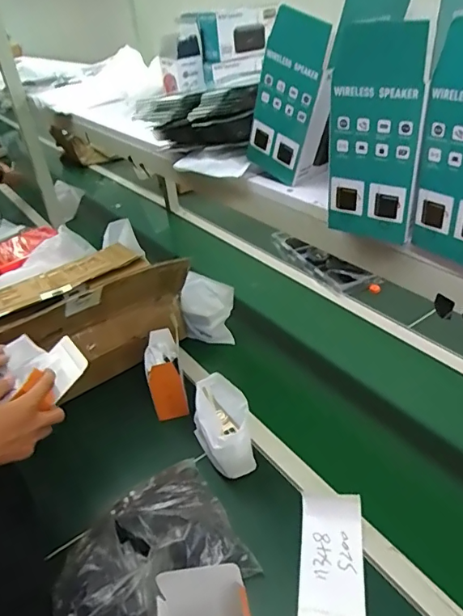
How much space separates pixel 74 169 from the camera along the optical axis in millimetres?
2601

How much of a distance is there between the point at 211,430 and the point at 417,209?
506 mm

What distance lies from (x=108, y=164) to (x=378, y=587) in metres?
2.37

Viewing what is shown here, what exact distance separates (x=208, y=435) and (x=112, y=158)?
2.03 metres

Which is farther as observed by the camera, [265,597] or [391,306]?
[391,306]

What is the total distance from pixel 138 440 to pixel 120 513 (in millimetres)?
224

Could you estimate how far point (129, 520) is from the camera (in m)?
0.76

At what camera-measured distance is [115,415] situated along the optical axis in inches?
40.38

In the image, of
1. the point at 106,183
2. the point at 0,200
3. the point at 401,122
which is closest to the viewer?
the point at 401,122

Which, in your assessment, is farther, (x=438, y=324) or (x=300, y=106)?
(x=438, y=324)

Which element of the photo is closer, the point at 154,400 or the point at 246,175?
the point at 246,175

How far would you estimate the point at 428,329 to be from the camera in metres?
1.16

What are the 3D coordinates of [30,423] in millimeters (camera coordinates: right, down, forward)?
(-262, 150, 616)

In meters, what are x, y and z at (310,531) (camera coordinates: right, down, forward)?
(0.123, 0.349, 0.741)

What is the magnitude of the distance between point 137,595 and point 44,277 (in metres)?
0.75

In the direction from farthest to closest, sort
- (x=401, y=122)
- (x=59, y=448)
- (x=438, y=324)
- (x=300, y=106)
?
1. (x=438, y=324)
2. (x=59, y=448)
3. (x=300, y=106)
4. (x=401, y=122)

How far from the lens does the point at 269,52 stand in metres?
0.53

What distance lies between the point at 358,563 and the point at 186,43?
3.450ft

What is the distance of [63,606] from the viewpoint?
2.099 ft

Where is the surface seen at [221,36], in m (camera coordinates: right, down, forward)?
(-0.021, -0.557, 0.957)

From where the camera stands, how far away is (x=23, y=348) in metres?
0.70

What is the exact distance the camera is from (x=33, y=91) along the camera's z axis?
152.1 cm

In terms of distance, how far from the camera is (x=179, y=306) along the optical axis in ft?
3.74
